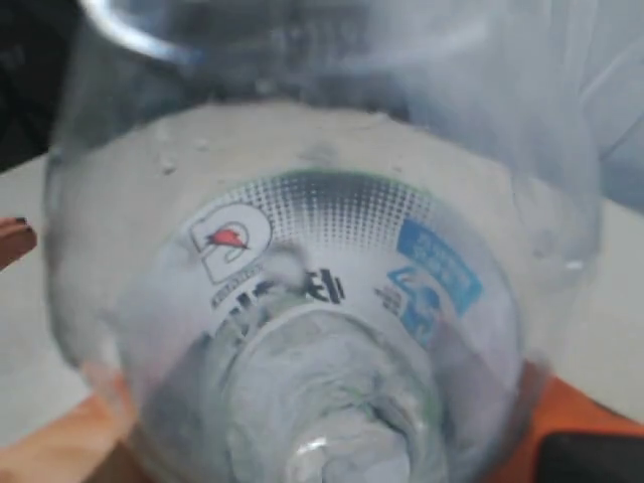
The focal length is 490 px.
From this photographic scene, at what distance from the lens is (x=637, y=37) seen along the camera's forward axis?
55.6 centimetres

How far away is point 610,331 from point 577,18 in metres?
0.37

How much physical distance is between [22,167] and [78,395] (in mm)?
439

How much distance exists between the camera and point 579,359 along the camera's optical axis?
45.2 centimetres

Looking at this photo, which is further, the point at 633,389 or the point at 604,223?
the point at 604,223

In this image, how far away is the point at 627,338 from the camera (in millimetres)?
463

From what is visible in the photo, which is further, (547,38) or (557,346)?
(547,38)

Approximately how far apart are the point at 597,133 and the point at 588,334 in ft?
1.00

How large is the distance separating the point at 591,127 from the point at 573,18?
140 mm

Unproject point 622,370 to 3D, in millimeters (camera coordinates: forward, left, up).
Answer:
(441, -266, -132)

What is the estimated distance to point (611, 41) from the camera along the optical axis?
58.0 centimetres

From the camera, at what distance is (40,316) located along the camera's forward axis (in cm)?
53.3

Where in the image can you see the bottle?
[323, 252]

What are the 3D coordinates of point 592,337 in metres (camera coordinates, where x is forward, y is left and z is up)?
(0.467, -0.253, -0.109)

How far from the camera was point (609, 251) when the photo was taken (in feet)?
1.77

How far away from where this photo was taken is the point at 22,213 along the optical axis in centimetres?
66.5

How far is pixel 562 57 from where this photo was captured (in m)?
0.63

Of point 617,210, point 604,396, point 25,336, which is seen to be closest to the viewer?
point 604,396
